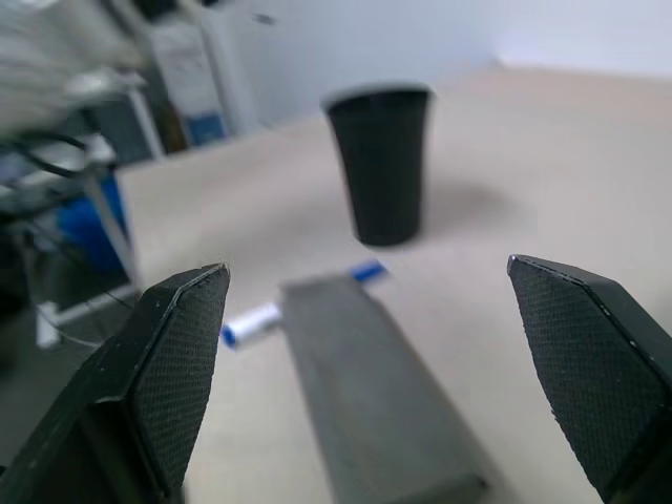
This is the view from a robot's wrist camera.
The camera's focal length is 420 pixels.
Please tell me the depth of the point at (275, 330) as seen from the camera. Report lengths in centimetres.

28.8cm.

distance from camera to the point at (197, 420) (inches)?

It's roughly 3.1in from the lens.

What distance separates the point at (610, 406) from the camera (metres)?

Depth: 0.066m.

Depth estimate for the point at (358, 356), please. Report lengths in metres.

I'd say 0.214m.

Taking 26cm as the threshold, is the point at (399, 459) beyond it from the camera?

No.

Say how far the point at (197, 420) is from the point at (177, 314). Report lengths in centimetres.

Approximately 2.3cm.

